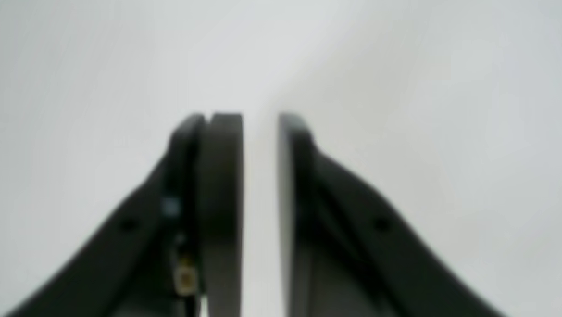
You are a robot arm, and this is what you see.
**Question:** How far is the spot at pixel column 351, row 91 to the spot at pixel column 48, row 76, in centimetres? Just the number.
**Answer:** 12.9

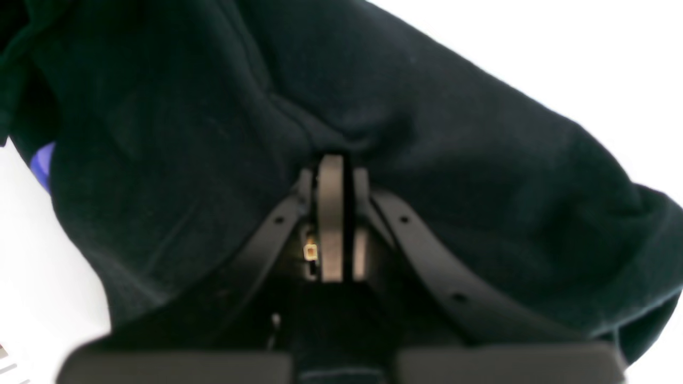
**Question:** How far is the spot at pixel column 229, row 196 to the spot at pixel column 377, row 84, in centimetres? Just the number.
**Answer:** 8.3

